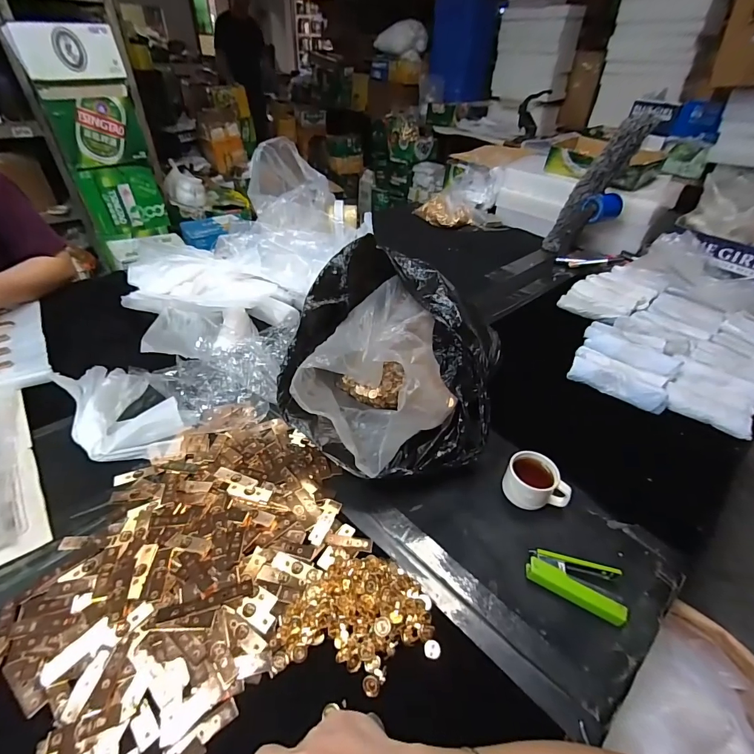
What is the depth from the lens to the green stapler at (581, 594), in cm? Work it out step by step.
Opposite edges: (528, 556), (628, 610)
True span across the line of sight ≈ 13.1 cm
Span in pixels = √((628 - 528)² + (610 - 556)²) = 114 px
Focal length ≈ 380 px
Distance from the camera = focal length × true span / span in pixels = 380 × 13.1 / 114 = 43.7 cm
